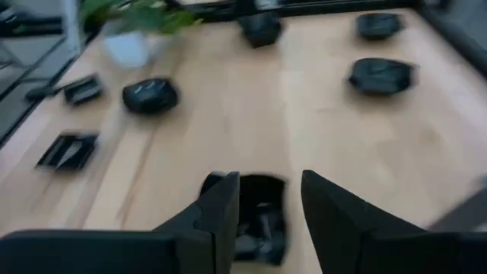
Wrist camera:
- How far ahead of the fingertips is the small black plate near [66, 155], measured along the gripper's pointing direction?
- 7.8 in
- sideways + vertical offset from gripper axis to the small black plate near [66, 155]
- left by 9.7 in; down by 3.1 in
